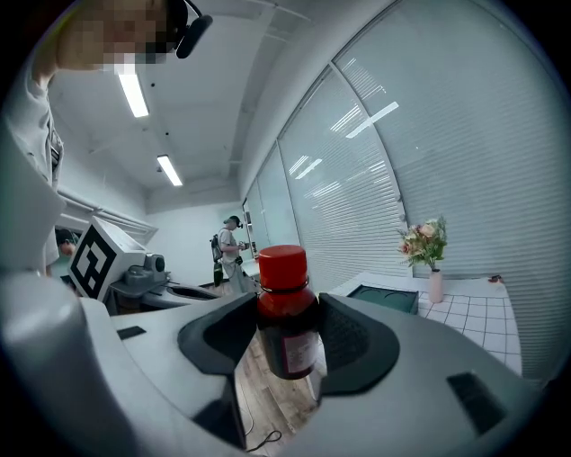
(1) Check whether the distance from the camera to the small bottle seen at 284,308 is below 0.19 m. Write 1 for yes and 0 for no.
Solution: 1
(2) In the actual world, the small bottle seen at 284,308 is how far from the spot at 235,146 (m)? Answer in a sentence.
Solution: The small bottle seen at 284,308 and the spot at 235,146 sit about 3.94 m from each other.
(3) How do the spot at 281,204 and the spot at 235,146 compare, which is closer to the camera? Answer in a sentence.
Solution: The nearer to the camera, of the spot at 281,204 and the spot at 235,146, is the spot at 281,204.
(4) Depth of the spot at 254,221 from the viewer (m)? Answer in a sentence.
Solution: The estimated depth of the spot at 254,221 from the camera is 3.39 m.
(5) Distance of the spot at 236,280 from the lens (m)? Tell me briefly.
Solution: The spot at 236,280 is at a depth of 2.19 m.
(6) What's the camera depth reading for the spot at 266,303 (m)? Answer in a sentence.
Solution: The distance from the camera to the spot at 266,303 is 0.08 m.
